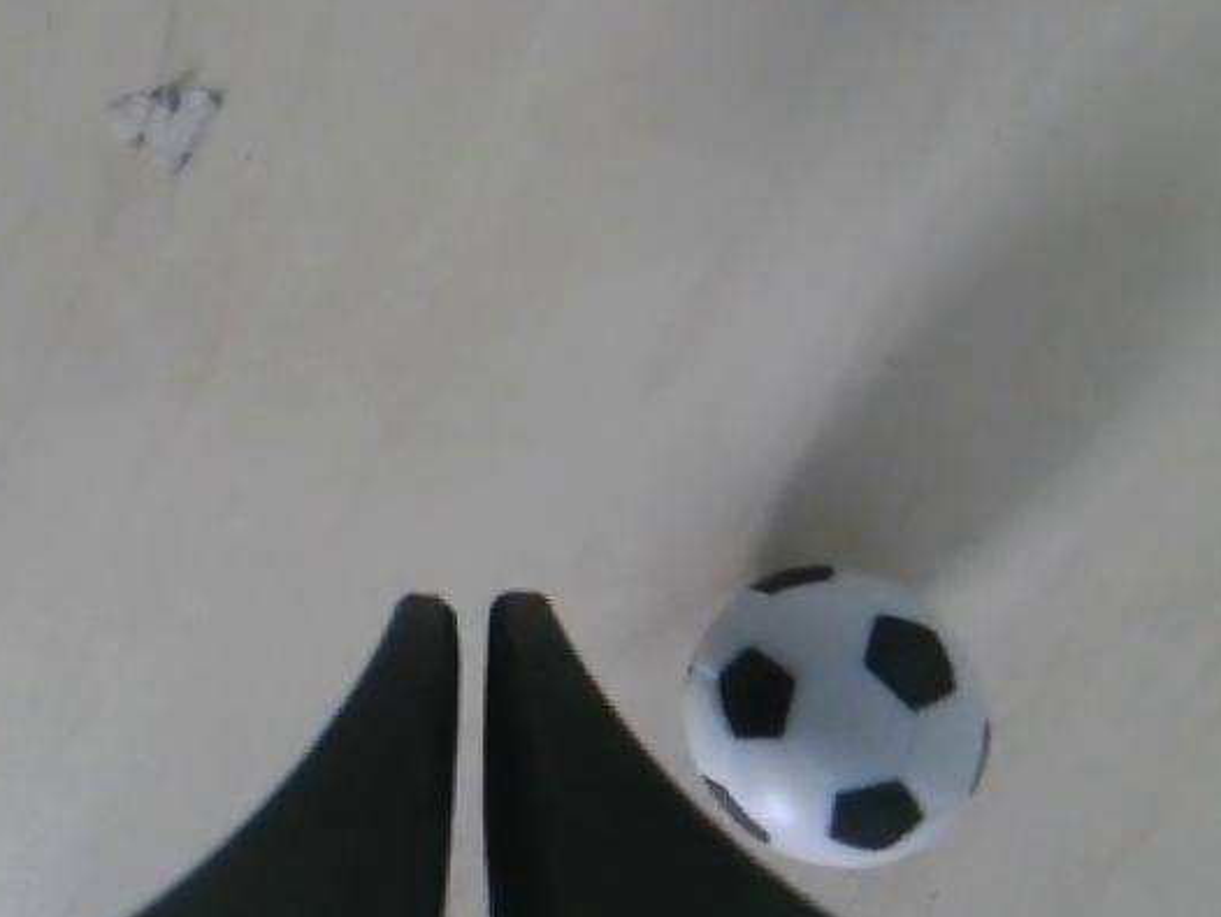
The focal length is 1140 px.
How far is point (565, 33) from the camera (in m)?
0.13
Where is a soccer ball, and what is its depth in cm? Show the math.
Location: (839, 727)
Endpoints: (723, 804), (944, 635)
Size in pixels = sqrt((944 - 723)^2 + (804 - 635)^2) = 278 px
Actual size ≈ 3.2 cm
Distance = focal length * actual size / size in pixels = 1140 * 3.2 / 278 = 13.1 cm
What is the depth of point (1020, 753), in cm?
16.8
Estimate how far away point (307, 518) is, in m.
0.15
